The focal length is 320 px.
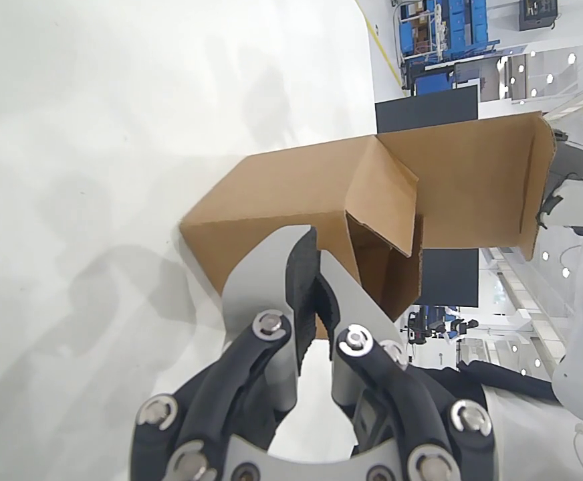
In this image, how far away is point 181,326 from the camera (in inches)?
6.15

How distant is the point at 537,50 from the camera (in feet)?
17.588

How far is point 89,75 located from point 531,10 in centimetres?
733.6

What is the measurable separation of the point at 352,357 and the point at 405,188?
124 mm

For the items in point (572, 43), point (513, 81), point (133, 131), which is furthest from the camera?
point (513, 81)

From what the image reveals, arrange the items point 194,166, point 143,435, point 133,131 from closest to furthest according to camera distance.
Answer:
1. point 143,435
2. point 133,131
3. point 194,166

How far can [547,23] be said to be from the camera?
16.075 ft

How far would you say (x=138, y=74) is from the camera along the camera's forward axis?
145 millimetres

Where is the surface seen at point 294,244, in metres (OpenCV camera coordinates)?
(0.001, 0.001, 0.108)

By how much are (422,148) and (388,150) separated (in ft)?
0.061

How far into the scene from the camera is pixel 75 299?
0.113 metres

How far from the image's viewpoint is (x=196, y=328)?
16.5cm

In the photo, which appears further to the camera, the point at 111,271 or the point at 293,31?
the point at 293,31

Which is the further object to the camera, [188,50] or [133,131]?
[188,50]

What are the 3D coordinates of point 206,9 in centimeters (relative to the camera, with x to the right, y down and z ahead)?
(-4.9, -13.3, 18.6)

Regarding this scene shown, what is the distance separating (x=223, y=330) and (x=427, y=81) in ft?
22.470

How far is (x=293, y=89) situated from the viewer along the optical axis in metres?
0.281

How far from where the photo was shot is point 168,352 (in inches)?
5.82

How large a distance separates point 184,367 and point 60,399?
0.056 m

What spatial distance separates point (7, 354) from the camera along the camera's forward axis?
0.094 m

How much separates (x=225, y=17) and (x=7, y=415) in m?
0.224

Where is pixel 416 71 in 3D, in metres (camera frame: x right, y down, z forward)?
(2.288, -3.087, 5.755)

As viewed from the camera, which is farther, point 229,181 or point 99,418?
point 229,181
